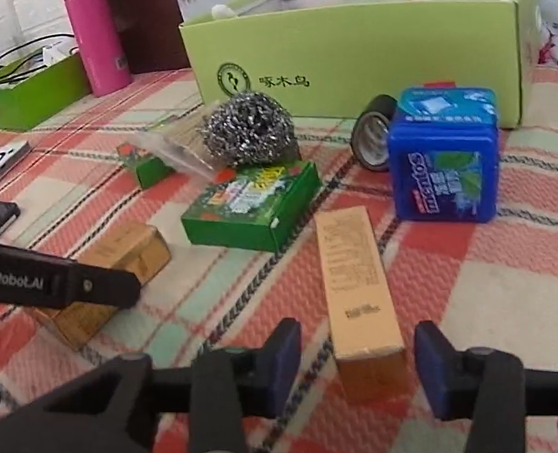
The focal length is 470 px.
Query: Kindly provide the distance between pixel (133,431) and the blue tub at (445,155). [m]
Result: It's about 0.181 meters.
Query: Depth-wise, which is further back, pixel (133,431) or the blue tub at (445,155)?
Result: Looks like the blue tub at (445,155).
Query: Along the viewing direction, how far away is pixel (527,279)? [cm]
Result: Its depth is about 18.7 centimeters.
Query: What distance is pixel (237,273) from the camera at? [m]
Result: Depth: 0.242 meters.
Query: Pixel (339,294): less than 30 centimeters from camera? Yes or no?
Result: yes
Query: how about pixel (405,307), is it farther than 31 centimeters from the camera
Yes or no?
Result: no
